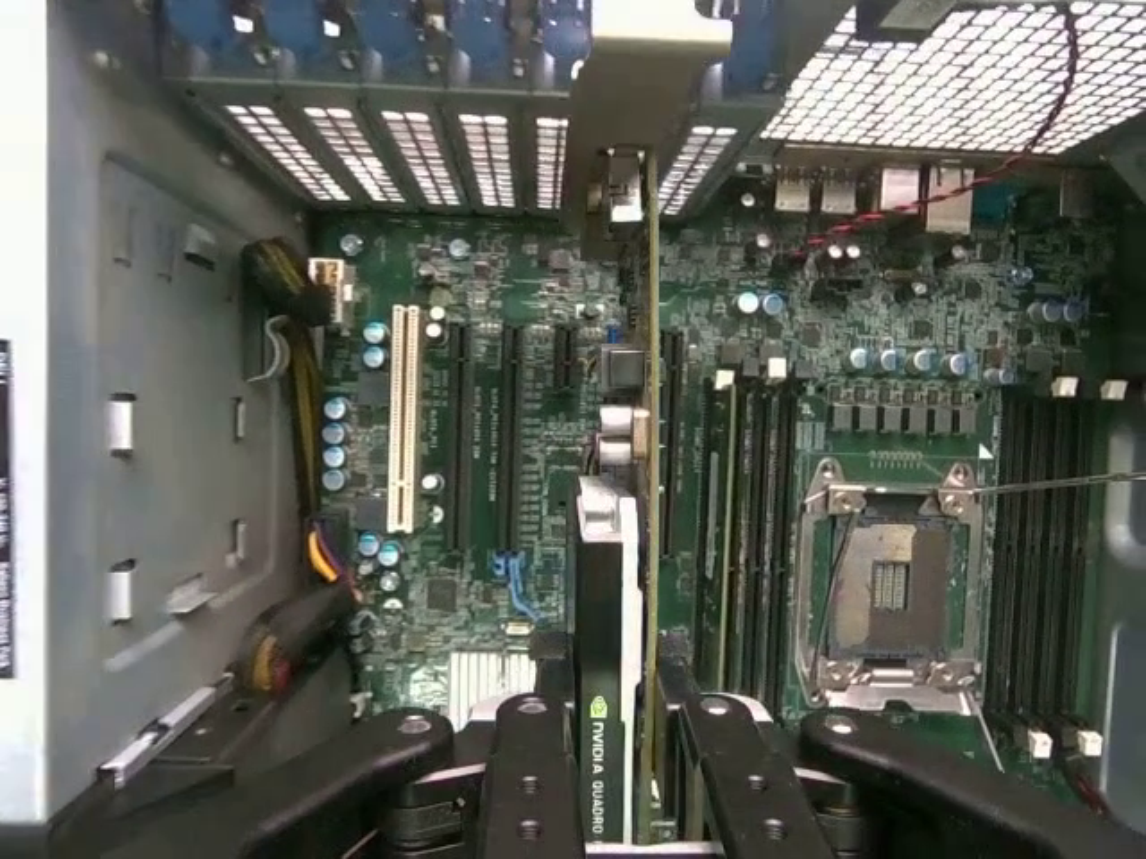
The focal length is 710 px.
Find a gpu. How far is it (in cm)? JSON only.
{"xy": [609, 618], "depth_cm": 13.1}
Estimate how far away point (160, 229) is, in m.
0.17
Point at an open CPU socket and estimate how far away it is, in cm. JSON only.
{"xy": [896, 582], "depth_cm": 29.0}
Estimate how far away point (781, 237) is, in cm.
28.1
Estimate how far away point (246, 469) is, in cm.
22.8
